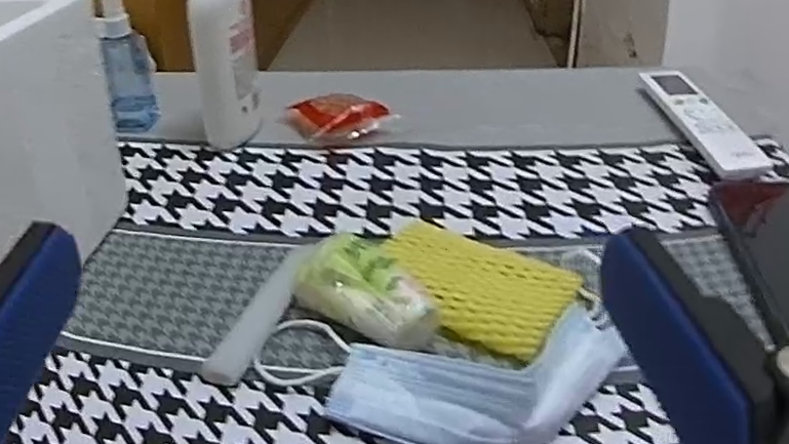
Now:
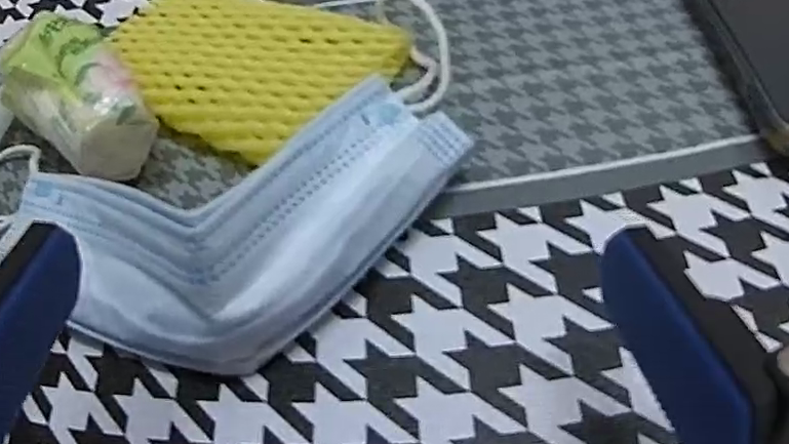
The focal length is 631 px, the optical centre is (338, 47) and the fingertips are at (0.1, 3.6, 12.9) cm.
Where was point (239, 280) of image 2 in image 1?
[531, 410]
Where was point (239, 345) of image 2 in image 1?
out of view
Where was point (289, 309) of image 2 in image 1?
[550, 427]
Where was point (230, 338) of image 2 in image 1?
[524, 441]
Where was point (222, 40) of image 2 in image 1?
[464, 268]
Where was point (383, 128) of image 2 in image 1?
[584, 335]
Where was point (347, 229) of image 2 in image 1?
[575, 387]
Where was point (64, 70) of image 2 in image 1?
[372, 278]
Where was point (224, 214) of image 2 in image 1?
[537, 375]
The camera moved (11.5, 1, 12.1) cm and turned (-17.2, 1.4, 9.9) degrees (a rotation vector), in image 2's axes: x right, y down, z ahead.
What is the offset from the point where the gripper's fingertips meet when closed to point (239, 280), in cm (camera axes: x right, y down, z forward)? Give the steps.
In image 1: (531, 410)
Lens distortion: too large to triangulate
Depth by eye ≈ 13.2 cm
Right of the camera ≈ -2.2 cm
Down from the camera ≈ 5.2 cm
Offset = (right, down, depth) − fingertips = (-2.2, 5.2, 13.2) − (0.1, 3.6, 12.9) = (-2.3, 1.6, 0.3) cm
Between the fingers? maybe
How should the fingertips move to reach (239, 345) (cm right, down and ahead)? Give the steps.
In image 1: out of view, so can't triangulate
Depth by eye ≈ 13.2 cm
Right of the camera ≈ -2.3 cm
Down from the camera ≈ 6.8 cm
Offset = (right, down, depth) − fingertips = (-2.3, 6.8, 13.2) − (0.1, 3.6, 12.9) = (-2.4, 3.2, 0.3) cm
Between the fingers? no
